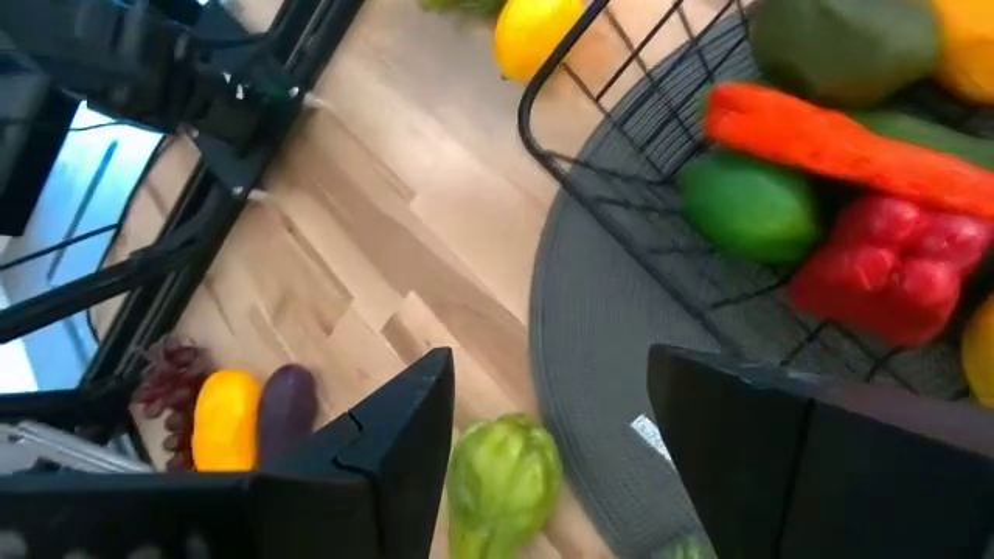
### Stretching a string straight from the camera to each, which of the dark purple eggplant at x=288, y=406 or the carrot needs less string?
the carrot

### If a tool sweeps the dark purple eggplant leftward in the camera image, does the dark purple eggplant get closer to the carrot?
no

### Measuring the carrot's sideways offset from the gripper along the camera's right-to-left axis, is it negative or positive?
negative

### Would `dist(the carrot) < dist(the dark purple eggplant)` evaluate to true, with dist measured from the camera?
yes

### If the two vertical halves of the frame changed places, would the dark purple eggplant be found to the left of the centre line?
no

